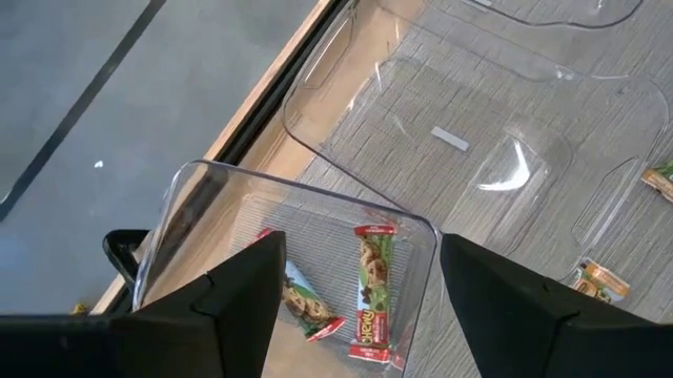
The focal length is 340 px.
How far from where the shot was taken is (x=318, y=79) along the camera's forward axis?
40.3 cm

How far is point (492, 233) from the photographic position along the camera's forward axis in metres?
0.338

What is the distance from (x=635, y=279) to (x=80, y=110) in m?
1.998

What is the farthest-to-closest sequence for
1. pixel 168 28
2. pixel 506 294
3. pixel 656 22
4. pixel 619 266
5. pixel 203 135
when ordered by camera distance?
1. pixel 168 28
2. pixel 203 135
3. pixel 656 22
4. pixel 619 266
5. pixel 506 294

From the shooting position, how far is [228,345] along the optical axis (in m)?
0.061

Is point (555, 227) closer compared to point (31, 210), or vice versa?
point (555, 227)

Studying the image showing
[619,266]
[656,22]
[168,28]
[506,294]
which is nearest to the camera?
[506,294]

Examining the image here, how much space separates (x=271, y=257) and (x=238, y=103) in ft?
4.686

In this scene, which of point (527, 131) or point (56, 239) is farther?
point (56, 239)

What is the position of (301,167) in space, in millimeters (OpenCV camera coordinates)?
(-43, -28, 389)

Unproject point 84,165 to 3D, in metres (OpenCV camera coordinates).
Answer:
(-1.143, -0.120, 1.513)

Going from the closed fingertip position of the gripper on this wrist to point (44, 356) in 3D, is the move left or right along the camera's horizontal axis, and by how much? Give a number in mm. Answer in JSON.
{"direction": "left", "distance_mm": 40}

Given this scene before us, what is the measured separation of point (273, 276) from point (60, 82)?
2100 mm

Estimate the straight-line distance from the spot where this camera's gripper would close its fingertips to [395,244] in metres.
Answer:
0.252

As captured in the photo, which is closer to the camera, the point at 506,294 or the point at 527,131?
the point at 506,294

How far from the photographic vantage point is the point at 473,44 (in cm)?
37.3

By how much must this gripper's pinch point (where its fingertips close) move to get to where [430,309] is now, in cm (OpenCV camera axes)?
(8.1, 9.8, 22.8)

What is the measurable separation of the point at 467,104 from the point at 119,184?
5.060 ft

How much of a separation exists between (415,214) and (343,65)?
0.634ft

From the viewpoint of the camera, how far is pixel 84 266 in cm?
142.2

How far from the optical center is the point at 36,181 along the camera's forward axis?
1.552 meters

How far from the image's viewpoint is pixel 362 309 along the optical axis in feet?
1.072

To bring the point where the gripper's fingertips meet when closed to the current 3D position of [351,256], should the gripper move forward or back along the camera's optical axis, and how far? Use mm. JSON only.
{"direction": "forward", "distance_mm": 251}

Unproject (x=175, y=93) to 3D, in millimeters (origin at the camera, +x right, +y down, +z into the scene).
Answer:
(-717, -430, 1481)

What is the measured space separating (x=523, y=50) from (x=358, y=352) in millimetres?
357

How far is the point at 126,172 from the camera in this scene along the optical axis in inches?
57.50

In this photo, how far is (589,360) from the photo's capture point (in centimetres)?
5.5
